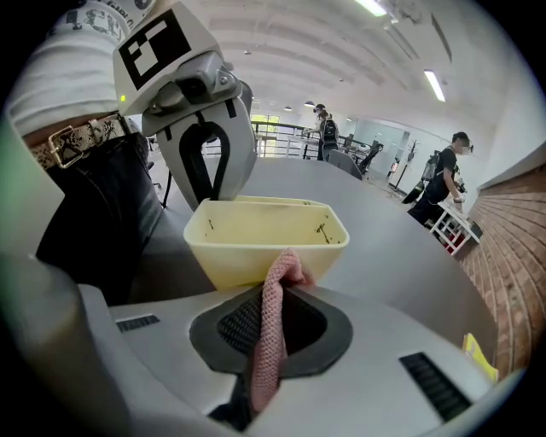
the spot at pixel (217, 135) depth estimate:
101 millimetres
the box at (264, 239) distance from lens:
139 millimetres
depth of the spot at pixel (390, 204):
426 millimetres
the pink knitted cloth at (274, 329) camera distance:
72 millimetres
